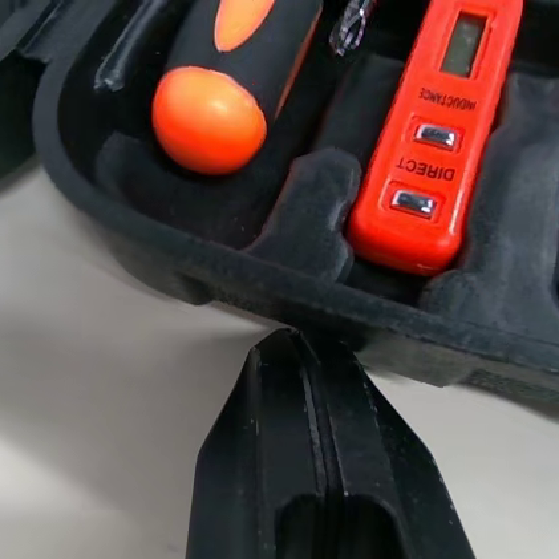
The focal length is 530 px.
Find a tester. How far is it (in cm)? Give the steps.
Position in the image: (432, 132)
Edge pixels: (388, 115), (485, 141)
Span in the image = sqrt((485 - 388)**2 + (141 - 115)**2) = 100 px
Physical span ~ 1.7 cm
Depth = focal length * physical span / span in the image = 530 * 1.7 / 100 = 9.0 cm
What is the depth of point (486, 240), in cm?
8.3
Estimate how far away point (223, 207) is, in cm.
10.1
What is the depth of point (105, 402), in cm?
9.8
